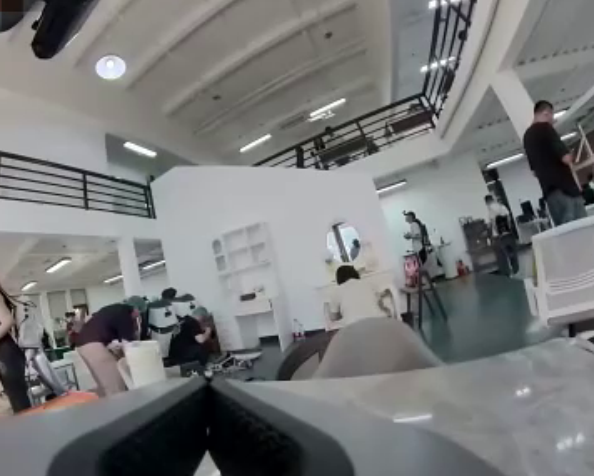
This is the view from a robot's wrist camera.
In camera coordinates, the spot at (x=89, y=77) has a depth of 366 cm.
The z-distance from the camera to the spot at (x=2, y=259) is 237 cm.
The depth of the spot at (x=351, y=50) is 607 cm.
The vector from the spot at (x=377, y=238) to the spot at (x=89, y=77) has a length of 637 cm.
The camera depth at the spot at (x=377, y=238) is 352 cm.
From where the picture was taken, the spot at (x=349, y=92) is about 750 cm away.
Of the spot at (x=279, y=217) and the spot at (x=157, y=92), nearest the camera position is the spot at (x=279, y=217).
